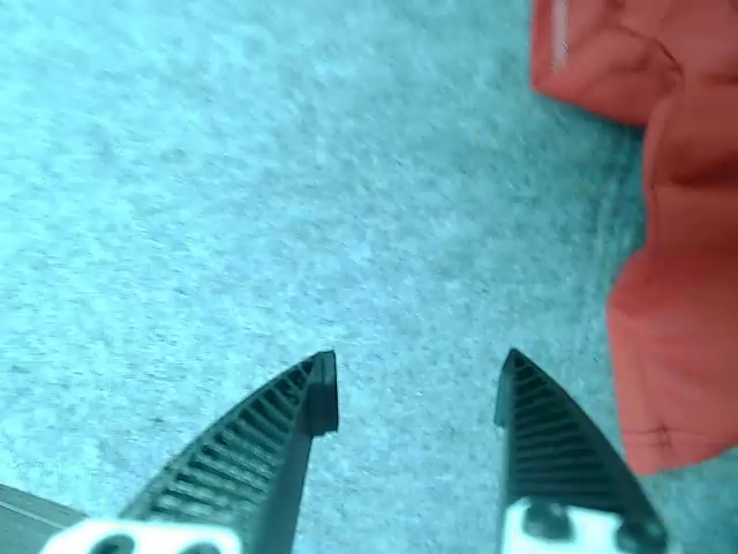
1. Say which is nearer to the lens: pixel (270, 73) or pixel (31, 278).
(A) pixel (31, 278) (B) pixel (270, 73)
B
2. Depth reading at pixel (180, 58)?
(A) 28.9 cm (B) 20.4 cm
A
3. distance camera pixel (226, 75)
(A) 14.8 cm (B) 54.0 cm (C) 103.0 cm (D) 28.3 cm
D
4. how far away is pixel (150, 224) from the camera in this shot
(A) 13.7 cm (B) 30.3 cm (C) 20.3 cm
B
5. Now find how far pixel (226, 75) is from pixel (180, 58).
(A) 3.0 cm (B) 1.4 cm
A
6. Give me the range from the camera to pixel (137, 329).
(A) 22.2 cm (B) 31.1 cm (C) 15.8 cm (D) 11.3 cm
B
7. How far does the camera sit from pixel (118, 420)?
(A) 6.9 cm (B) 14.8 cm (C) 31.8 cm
C
